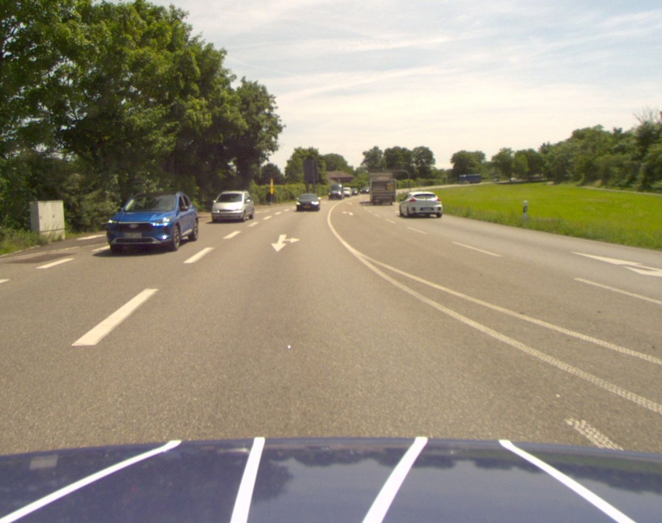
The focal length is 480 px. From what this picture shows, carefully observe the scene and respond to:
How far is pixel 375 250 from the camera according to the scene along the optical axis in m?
13.3

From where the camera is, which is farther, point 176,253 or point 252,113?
point 252,113

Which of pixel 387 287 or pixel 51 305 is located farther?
pixel 387 287

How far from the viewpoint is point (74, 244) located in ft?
48.6

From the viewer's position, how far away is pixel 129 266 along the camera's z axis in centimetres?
1107

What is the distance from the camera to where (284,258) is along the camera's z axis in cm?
1194

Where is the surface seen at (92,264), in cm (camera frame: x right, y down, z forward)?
(-599, 10, 1134)

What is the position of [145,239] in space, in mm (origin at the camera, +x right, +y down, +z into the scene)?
(-4825, -529, 11865)

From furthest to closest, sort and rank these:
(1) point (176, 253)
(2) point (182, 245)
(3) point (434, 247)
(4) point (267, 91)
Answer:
(4) point (267, 91), (2) point (182, 245), (3) point (434, 247), (1) point (176, 253)

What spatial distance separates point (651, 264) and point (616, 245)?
331 cm

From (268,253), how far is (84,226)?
30.0ft

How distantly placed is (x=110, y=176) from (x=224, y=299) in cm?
1433

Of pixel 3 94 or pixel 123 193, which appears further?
pixel 123 193

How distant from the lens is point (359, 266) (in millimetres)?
10696

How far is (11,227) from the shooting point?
44.2 ft

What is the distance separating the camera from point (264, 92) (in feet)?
155

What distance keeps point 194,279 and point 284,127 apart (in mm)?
40004

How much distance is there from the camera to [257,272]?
396 inches

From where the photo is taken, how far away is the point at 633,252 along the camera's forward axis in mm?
13079

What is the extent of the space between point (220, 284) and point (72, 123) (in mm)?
14178

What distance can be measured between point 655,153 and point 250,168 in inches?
1958

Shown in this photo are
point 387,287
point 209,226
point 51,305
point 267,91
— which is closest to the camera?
point 51,305

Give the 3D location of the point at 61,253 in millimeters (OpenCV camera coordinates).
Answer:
(-7936, -176, 13177)
